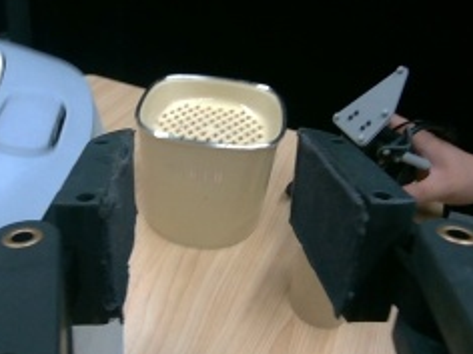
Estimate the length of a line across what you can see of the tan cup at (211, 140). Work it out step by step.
Physical size: about 18.8 cm
Opposite edges: (211, 77), (211, 247)
Apparent size = 247 - 77 = 170 px
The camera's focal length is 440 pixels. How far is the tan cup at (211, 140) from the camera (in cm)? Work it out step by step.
Depth = focal length * physical size / apparent size = 440 * 18.8 / 170 = 48.7 cm
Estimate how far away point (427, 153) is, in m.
0.439
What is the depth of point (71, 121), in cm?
16.0
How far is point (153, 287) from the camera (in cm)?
40.8
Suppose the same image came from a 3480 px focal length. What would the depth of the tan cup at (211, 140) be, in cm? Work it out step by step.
Depth = focal length * physical size / apparent size = 3480 * 18.8 / 170 = 384.8 cm
